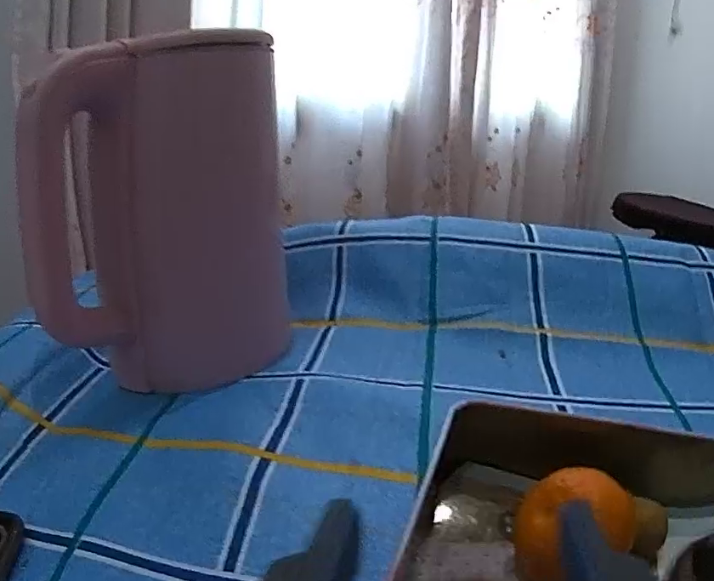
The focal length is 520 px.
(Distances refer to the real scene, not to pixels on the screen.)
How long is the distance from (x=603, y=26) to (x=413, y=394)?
7.761ft

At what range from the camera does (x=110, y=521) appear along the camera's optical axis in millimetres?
201

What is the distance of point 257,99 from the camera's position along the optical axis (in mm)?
297

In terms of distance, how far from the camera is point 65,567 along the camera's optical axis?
17.5 centimetres

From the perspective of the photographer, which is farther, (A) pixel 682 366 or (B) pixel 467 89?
(B) pixel 467 89

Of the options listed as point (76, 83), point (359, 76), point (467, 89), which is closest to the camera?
point (76, 83)

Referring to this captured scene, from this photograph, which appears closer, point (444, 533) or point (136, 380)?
point (444, 533)

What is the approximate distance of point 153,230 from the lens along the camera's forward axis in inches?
11.00

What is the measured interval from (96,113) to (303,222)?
96.1cm

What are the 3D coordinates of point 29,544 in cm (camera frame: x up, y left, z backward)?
(-10.5, 16.0, -18.5)

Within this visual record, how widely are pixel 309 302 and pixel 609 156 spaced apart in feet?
7.92

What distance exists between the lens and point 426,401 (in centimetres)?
28.4

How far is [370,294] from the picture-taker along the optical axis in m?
0.40

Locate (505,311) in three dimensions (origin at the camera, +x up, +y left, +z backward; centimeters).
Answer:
(-1.5, -10.8, -36.9)

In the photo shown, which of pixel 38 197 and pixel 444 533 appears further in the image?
pixel 38 197

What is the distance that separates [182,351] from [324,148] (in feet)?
3.17

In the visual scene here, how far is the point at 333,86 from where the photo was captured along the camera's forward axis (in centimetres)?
116.0

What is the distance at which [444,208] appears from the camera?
1.45m

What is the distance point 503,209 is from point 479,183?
0.577 feet

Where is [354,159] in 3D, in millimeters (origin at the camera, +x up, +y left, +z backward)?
(316, 13, -1229)

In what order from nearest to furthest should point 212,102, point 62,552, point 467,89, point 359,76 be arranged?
point 62,552, point 212,102, point 359,76, point 467,89

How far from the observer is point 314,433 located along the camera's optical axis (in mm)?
261

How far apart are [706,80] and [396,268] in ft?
7.89
